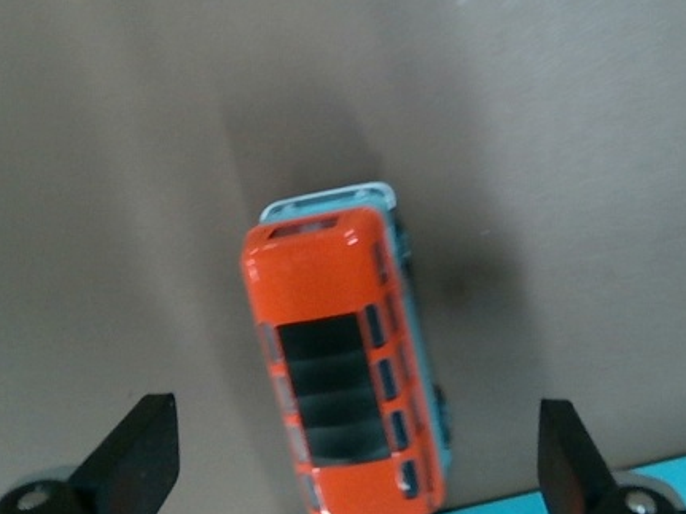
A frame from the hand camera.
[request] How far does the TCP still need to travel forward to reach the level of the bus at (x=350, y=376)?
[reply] 0.029 m
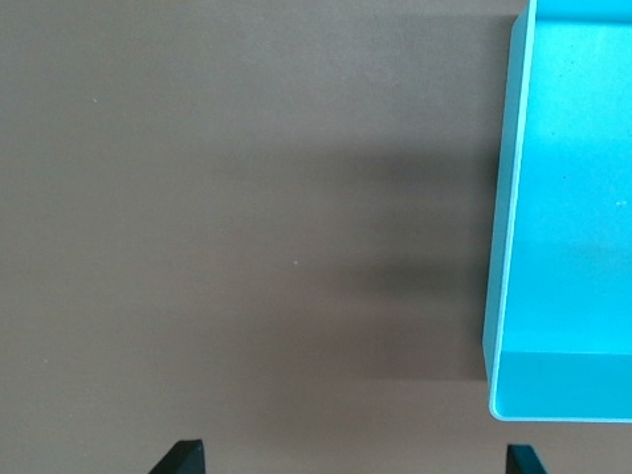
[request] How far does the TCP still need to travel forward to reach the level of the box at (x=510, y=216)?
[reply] 0.206 m
